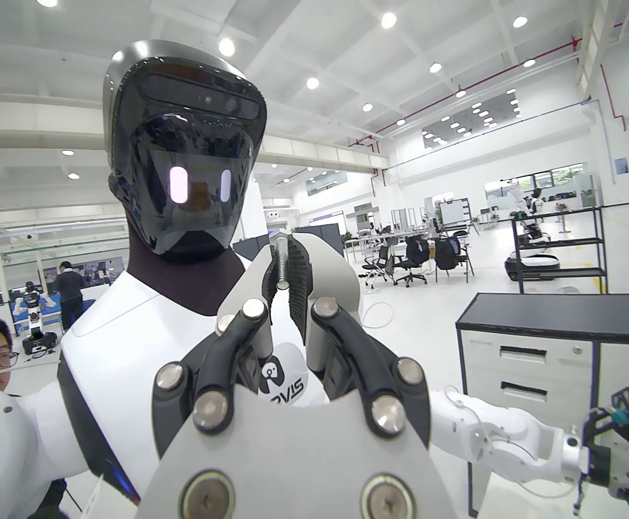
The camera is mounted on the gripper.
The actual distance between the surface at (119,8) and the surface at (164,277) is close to 14 feet.
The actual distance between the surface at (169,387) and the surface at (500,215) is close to 24 feet.
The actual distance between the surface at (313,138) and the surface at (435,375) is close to 21 feet.
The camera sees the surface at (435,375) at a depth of 6 feet.
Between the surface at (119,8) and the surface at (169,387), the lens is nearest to the surface at (169,387).
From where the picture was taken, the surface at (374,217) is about 23 feet away.
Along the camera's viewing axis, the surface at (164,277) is 1 foot out.
